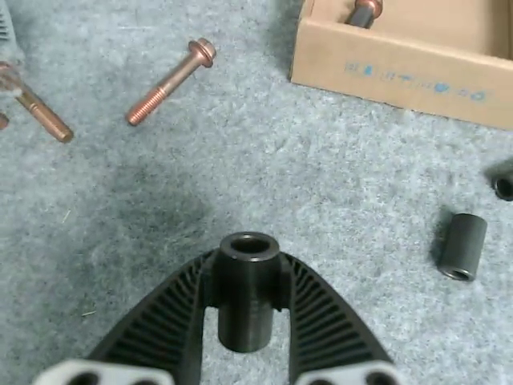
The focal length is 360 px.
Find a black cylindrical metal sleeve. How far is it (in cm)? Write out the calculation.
Pixel: (458, 262)
Edge pixels: (455, 278), (471, 214)
Apparent span = √((471 - 455)² + (278 - 214)²) = 66 px
Real span ≈ 3.6 cm
Depth = focal length × real span / apparent span = 360 × 3.6 / 66 = 19.6 cm
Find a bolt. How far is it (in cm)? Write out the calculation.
Pixel: (202, 55)
Edge pixels: (139, 123), (210, 42)
Apparent span = √((210 - 139)² + (123 - 42)²) = 108 px
Real span ≈ 7.1 cm
Depth = focal length × real span / apparent span = 360 × 7.1 / 108 = 23.7 cm
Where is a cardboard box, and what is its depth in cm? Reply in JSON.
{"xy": [434, 56], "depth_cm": 19.7}
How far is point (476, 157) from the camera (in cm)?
22.9
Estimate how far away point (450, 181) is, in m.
0.222
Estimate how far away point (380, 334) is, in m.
0.188
